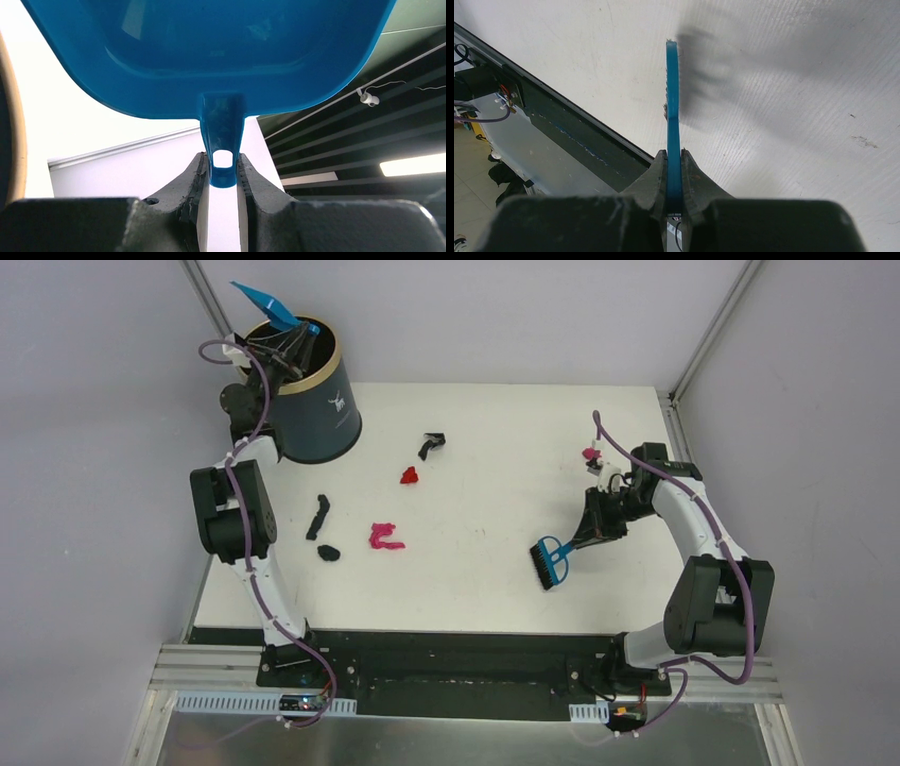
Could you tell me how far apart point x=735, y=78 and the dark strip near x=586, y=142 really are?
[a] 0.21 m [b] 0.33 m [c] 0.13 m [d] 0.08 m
[b]
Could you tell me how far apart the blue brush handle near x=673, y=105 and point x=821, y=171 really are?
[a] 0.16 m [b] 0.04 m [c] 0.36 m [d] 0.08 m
[a]
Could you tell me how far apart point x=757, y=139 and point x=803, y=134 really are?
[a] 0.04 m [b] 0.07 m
[a]
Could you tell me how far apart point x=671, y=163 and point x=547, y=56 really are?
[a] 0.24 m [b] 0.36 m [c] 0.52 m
[b]
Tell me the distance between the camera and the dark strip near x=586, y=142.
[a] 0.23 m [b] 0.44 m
[b]
